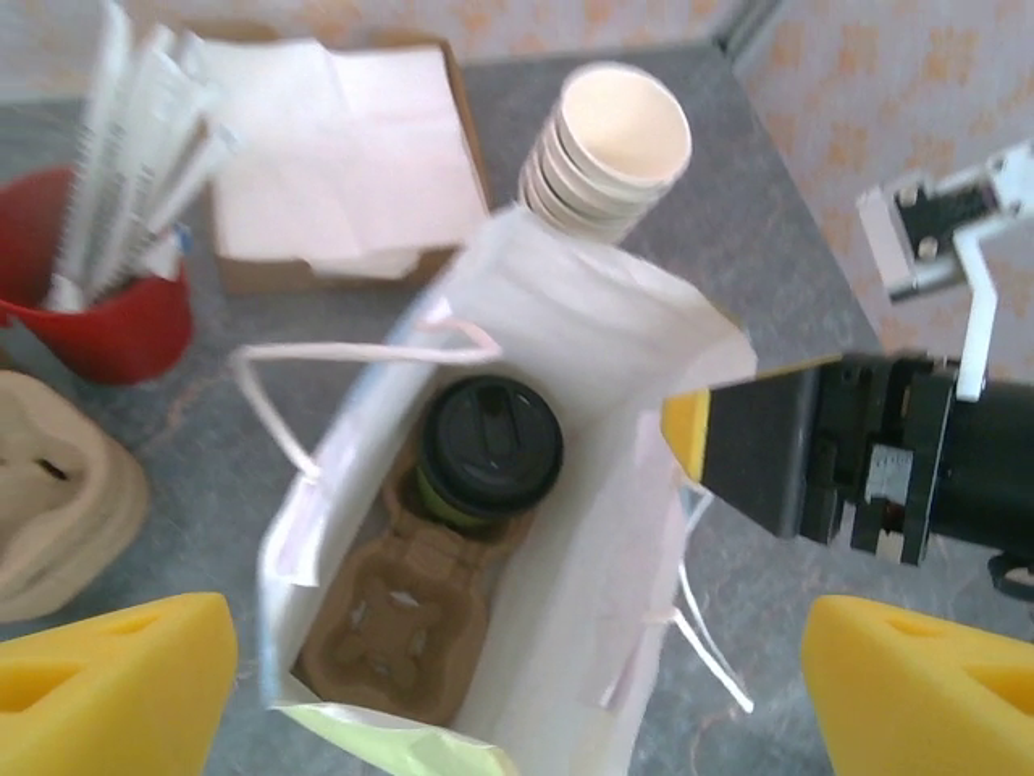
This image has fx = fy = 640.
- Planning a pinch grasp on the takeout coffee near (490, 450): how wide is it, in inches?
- 3.3 inches
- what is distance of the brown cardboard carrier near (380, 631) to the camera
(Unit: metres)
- 0.427 metres
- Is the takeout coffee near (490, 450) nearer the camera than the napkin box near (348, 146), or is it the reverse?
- The takeout coffee
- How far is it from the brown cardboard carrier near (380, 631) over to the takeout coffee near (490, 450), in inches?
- 6.3 inches
